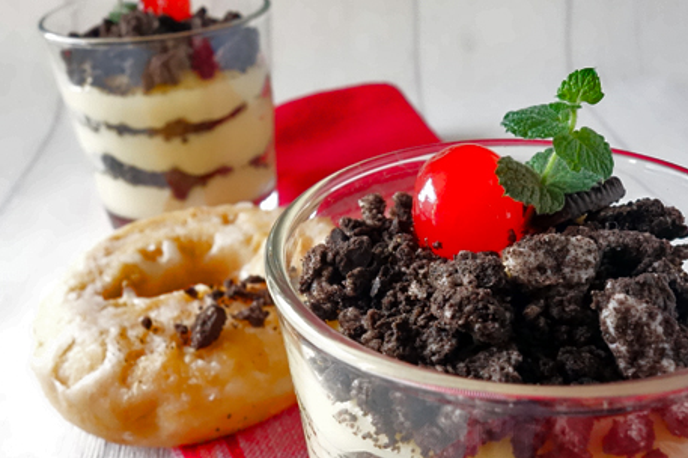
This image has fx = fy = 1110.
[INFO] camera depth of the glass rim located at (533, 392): 16.3 centimeters
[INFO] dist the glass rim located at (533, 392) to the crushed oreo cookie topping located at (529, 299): 2.7 centimeters
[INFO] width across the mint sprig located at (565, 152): 2.2 centimeters
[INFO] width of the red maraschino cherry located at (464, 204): 2.1 centimeters
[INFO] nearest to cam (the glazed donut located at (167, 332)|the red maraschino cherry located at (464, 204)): the red maraschino cherry
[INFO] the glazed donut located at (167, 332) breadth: 7.4 centimeters
